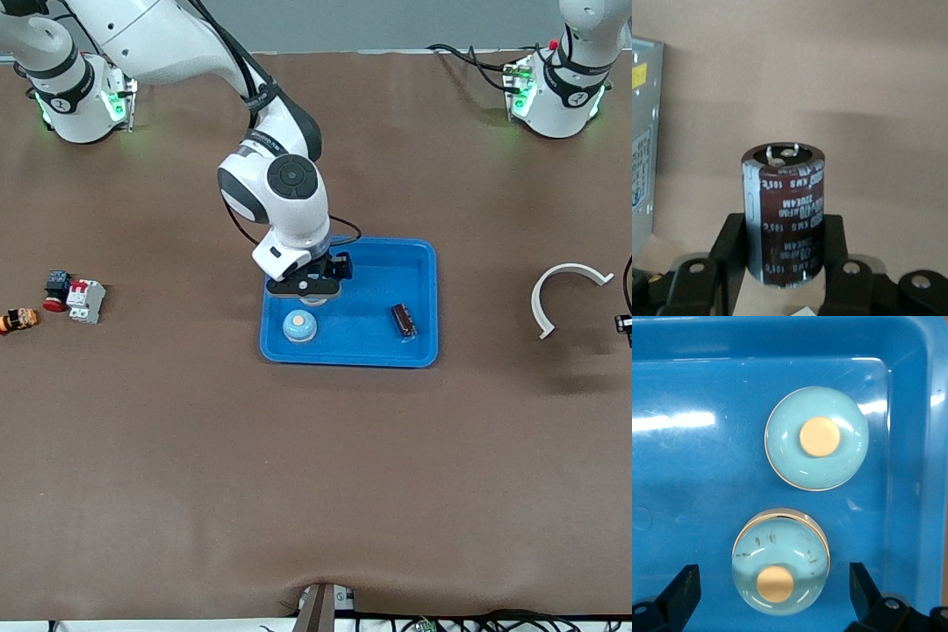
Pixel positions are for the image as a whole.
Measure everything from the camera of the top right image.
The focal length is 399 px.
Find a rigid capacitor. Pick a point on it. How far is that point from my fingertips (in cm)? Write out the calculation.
Where the fingertips would meet: at (783, 251), depth ~ 16.4 cm
Rigid capacitor: at (783, 190), depth ~ 13.3 cm
Ahead = object depth - fingertip depth = 13.3 - 16.4 = -3.1 cm
Right of the fingertips ~ 0.2 cm
Down from the fingertips ~ -3.2 cm
Total distance = sqrt(ahead**2 + right**2 + down**2) = sqrt((-3.1)**2 + 0.2**2 + (-3.2)**2) = 4.5 cm
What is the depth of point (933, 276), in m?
0.110
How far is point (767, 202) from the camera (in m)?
0.135
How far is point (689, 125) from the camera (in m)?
0.230
